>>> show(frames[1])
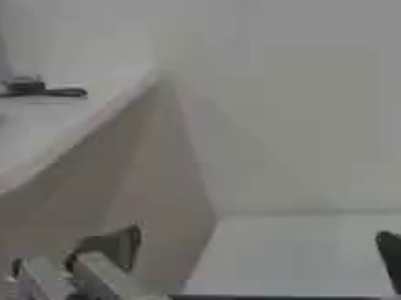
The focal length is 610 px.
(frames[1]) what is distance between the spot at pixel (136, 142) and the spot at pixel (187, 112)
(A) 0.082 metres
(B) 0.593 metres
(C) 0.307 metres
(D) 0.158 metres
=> (A) 0.082 metres
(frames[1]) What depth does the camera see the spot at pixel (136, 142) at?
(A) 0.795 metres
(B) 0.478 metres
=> (A) 0.795 metres
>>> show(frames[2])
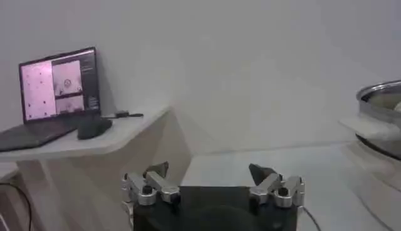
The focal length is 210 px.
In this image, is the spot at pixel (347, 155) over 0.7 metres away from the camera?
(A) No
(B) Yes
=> (A) No
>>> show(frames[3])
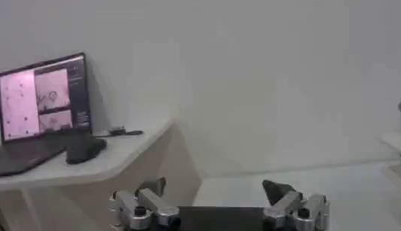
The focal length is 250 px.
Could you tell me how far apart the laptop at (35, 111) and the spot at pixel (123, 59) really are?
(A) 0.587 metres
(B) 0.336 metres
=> (B) 0.336 metres
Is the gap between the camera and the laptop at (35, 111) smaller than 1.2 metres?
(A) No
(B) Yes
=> (B) Yes
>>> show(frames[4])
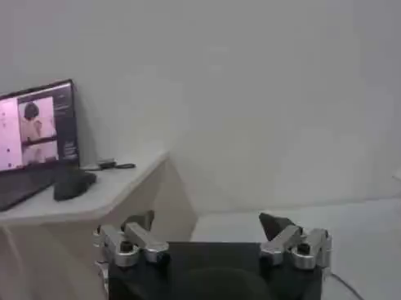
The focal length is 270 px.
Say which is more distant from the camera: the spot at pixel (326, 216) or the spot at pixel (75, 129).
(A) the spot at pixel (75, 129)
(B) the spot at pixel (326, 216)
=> (A) the spot at pixel (75, 129)
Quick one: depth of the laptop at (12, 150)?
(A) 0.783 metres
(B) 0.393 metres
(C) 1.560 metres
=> (A) 0.783 metres
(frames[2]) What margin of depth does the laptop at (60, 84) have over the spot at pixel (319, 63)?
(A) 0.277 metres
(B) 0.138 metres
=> (B) 0.138 metres
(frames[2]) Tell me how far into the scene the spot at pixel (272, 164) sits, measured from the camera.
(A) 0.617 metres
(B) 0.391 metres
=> (A) 0.617 metres
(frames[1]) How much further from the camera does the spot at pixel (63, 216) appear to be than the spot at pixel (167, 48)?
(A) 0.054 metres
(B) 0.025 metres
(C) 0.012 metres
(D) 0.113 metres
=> (D) 0.113 metres
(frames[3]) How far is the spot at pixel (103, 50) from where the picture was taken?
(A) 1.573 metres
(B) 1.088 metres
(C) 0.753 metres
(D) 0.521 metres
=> (C) 0.753 metres
